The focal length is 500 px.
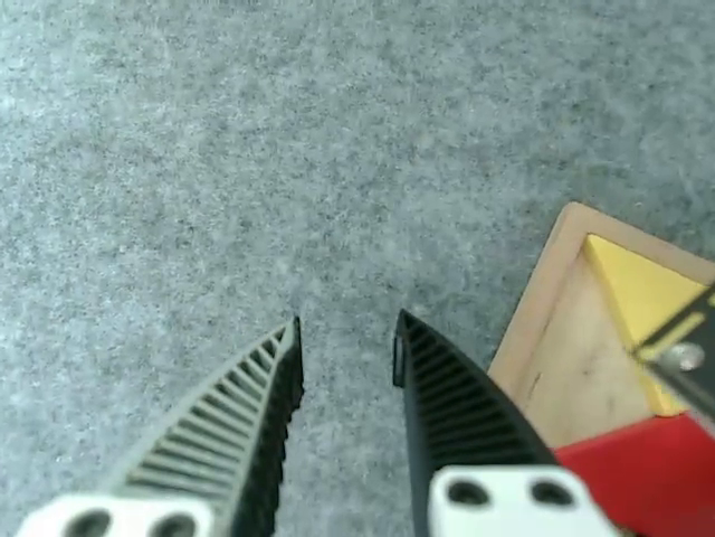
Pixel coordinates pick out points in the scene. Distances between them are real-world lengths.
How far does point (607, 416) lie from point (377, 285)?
0.309 ft

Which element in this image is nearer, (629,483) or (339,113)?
(629,483)

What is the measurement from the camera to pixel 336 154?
20.6cm

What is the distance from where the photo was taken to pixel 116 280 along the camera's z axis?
200 mm

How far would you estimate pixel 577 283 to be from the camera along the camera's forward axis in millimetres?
191

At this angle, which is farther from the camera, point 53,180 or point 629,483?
point 53,180

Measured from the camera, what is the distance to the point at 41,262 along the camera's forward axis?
0.203m

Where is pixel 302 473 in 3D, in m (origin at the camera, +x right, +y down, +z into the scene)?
(-0.019, 0.073, 0.182)

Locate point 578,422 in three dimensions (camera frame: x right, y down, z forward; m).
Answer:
(0.079, 0.054, 0.180)

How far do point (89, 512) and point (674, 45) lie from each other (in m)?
0.256

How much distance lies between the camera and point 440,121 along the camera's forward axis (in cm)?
20.8

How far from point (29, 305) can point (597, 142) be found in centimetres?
23.5

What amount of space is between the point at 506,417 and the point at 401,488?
103mm

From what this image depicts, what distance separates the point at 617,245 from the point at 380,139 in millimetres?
100

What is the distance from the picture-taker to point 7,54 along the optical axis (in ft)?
0.727

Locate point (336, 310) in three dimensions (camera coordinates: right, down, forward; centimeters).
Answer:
(-0.7, 1.5, 19.4)

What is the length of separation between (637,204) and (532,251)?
4.5 centimetres

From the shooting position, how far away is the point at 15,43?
22.3 centimetres

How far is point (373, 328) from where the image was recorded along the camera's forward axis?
19.2 cm

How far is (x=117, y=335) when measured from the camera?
0.641 ft

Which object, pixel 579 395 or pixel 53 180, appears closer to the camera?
pixel 579 395
